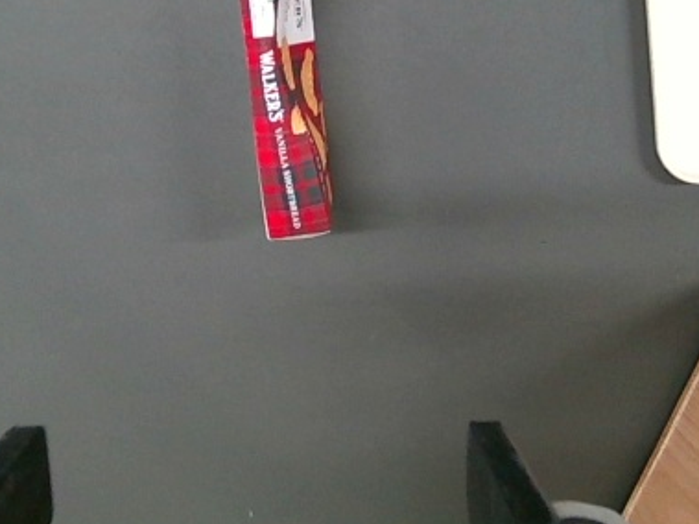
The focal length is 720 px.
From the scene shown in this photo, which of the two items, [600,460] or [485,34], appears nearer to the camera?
[485,34]

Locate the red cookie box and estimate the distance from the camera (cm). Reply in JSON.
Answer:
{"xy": [283, 65], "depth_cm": 42.8}

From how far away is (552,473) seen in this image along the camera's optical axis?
0.638 metres

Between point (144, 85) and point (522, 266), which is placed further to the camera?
point (522, 266)

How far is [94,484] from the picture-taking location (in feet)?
2.064

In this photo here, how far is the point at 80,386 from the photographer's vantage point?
1.966ft

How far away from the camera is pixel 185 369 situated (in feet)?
1.959

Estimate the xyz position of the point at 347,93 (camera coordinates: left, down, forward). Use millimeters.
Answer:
(2, -127, 529)

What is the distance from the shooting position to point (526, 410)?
61.9cm

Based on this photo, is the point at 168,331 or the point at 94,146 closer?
the point at 94,146

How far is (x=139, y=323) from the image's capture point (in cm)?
58.3

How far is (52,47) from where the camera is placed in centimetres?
51.1

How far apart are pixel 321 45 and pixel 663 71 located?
0.825 feet

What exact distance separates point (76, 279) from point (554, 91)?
40.1 centimetres

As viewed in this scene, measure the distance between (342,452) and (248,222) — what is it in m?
0.217

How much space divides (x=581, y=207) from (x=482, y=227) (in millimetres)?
78

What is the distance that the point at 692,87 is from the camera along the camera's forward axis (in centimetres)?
53.2

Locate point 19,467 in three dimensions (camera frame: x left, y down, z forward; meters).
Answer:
(0.062, 0.038, 0.134)
